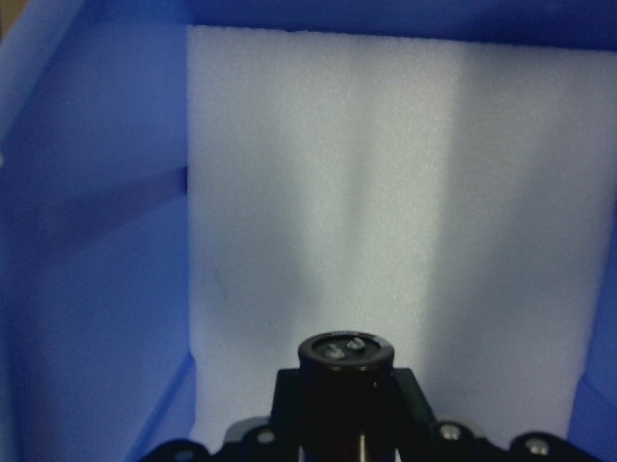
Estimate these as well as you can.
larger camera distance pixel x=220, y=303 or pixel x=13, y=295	Pixel x=220, y=303
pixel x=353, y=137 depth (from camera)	8 inches
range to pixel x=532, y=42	7 inches
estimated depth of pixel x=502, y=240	8 inches
